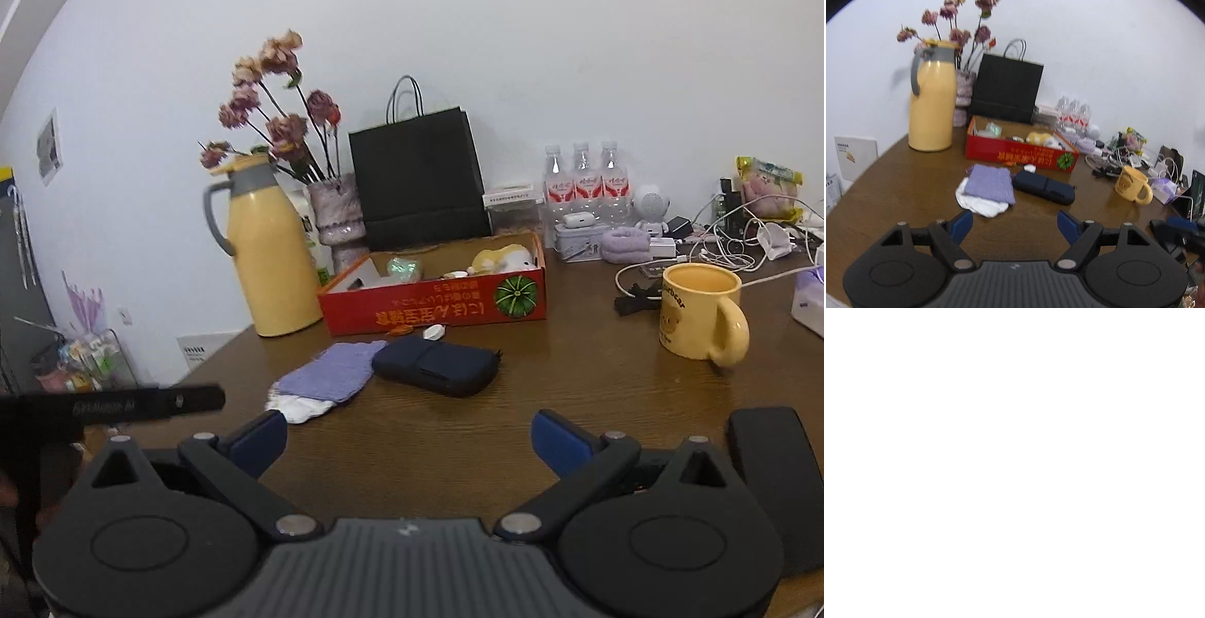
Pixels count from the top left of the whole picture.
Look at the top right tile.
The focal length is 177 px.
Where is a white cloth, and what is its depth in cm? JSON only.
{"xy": [980, 204], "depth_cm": 29.8}
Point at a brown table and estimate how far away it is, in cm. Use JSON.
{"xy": [897, 180], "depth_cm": 31.1}
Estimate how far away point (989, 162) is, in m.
0.469
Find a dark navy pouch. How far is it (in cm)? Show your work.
Pixel: (1044, 187)
Opposite edges: (1012, 176), (1075, 197)
Span in pixels = sqrt((1075 - 1012)^2 + (197 - 176)^2) = 66 px
Actual span: about 14.3 cm
Depth = focal length * actual span / span in pixels = 177 * 14.3 / 66 = 38.4 cm
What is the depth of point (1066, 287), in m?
0.047
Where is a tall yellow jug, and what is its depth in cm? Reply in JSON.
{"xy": [931, 101], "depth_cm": 38.7}
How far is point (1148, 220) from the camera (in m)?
0.379
